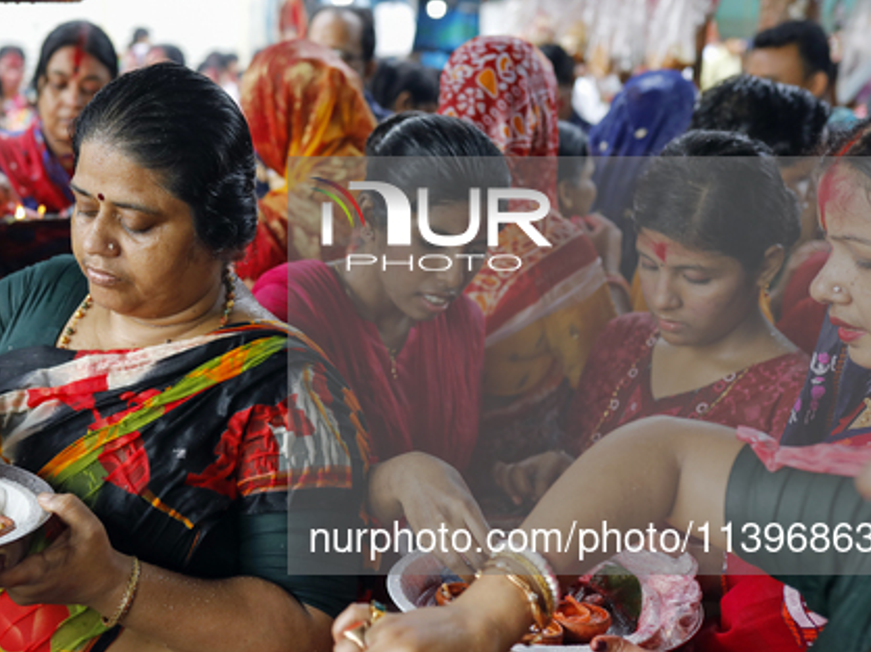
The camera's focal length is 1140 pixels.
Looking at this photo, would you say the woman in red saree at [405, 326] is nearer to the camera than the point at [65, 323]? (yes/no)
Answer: no
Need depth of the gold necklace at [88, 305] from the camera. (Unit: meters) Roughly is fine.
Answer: 1.2
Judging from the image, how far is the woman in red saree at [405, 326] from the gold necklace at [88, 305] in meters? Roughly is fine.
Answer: 0.5
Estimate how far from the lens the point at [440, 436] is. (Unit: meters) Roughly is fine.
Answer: 1.5
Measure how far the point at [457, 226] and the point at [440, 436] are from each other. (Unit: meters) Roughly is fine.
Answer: 0.3
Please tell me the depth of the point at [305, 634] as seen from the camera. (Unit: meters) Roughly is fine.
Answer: 1.1
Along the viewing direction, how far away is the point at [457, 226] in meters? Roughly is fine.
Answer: 1.4
